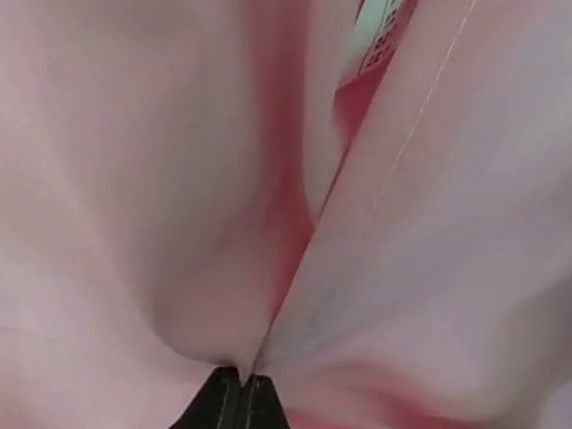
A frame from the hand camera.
(1) Does dragging the white label located at column 394, row 2 leftward take it away from the middle of the image?
Solution: No
(2) If the image is split into two equal columns numbered 0 and 1 from the left, which holds the white label located at column 394, row 2, column 1 or column 0?
Solution: Column 1
